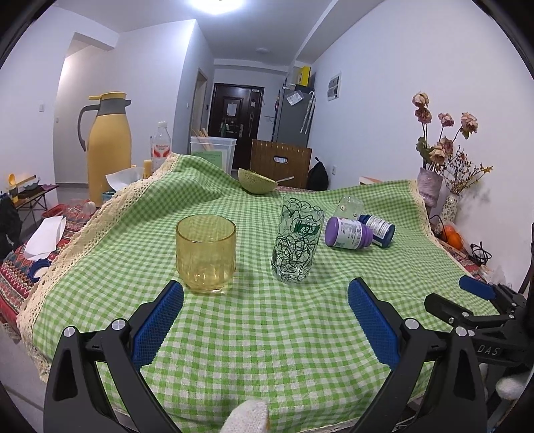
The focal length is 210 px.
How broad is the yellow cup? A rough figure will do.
7 cm
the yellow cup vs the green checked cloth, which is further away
the yellow cup
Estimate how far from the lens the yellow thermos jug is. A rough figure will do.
37 cm
